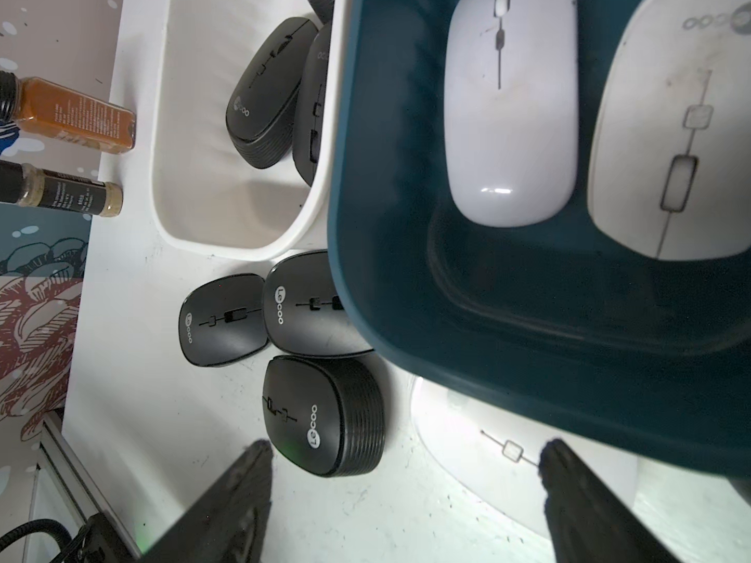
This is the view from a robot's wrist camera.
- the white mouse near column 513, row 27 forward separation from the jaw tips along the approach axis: 0.11 meters
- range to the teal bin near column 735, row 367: 0.11 meters
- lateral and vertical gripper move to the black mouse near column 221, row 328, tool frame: 0.13 meters to the left, then 0.06 meters down
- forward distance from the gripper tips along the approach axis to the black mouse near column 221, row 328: 0.13 meters
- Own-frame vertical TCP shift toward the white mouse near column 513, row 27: up
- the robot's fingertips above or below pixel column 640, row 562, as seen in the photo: above
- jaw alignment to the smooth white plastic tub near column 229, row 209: 0.13 meters to the left, then 0.00 meters up
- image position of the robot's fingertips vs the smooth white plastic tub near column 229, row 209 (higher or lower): lower
